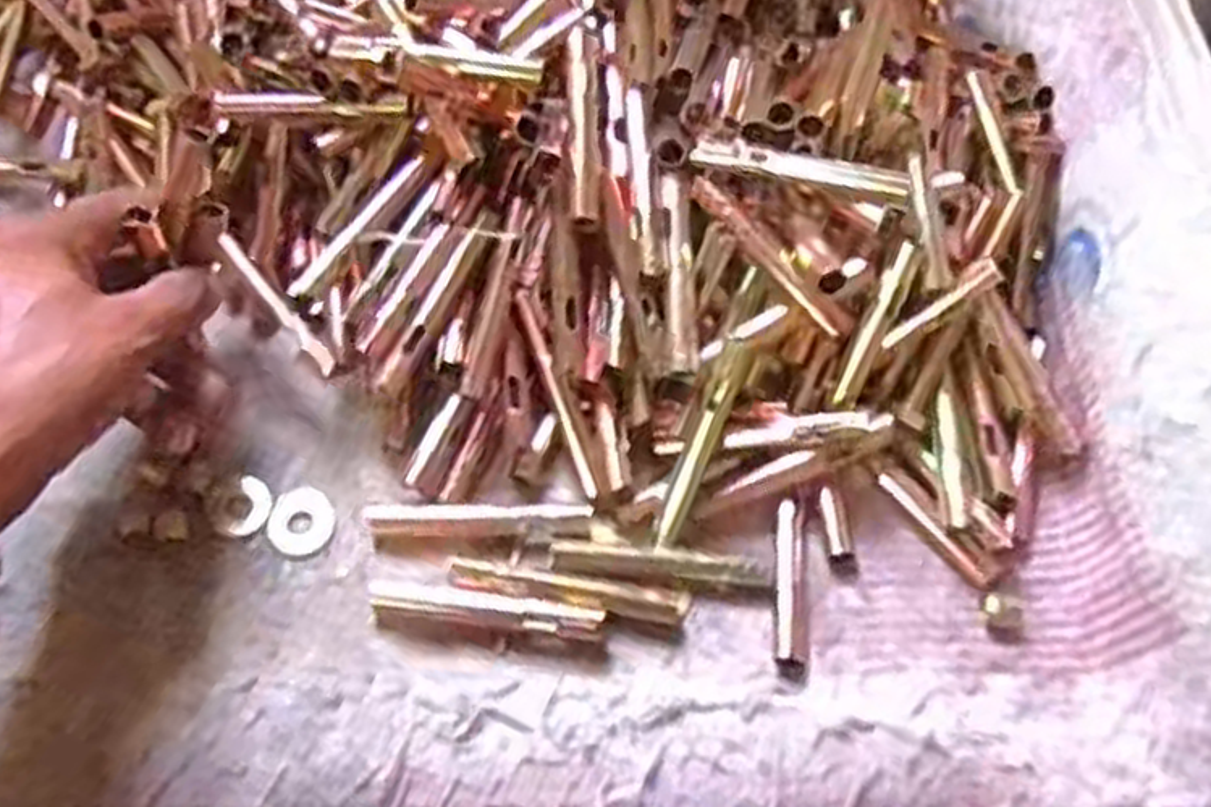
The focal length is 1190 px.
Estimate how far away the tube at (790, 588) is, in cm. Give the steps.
Edge pixels: (790, 497), (790, 675)
Actual size ≈ 6.6 cm
Size in pixels = 675 - 497 = 178 px
Depth = focal length × actual size / size in pixels = 1190 × 6.6 / 178 = 44.1 cm
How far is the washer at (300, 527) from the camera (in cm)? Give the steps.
Edge pixels: (300, 487), (300, 559)
Actual size ≈ 2.8 cm
Size in pixels = 559 - 487 = 72 px
Depth = focal length × actual size / size in pixels = 1190 × 2.8 / 72 = 46.3 cm
